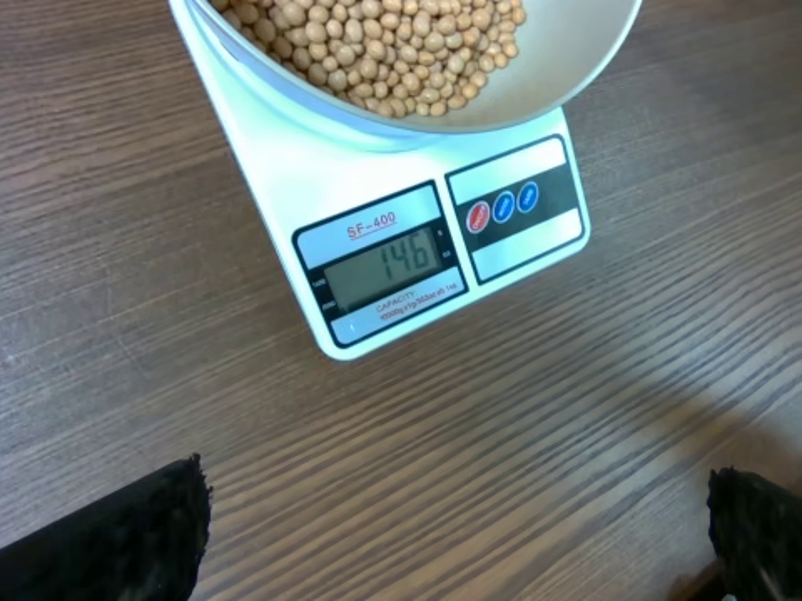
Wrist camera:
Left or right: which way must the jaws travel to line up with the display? left
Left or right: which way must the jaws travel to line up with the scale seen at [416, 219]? left
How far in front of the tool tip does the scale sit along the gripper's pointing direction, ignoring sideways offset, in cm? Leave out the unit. 16.4
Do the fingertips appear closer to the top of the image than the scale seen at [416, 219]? no
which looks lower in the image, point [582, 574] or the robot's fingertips point [582, 574]
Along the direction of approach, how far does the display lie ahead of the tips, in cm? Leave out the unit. 14.9
